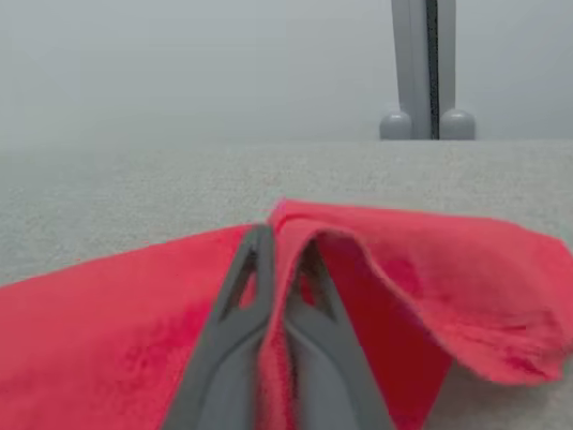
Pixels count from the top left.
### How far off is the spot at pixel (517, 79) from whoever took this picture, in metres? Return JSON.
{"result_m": 0.578}

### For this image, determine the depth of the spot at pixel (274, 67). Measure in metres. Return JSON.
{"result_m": 0.658}

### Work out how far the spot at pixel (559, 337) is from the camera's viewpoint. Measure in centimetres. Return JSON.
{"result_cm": 16.1}

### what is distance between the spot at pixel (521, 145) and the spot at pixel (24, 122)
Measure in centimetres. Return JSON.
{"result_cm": 80.1}

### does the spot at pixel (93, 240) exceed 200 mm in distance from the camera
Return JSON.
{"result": true}

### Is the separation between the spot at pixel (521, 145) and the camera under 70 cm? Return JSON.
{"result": true}

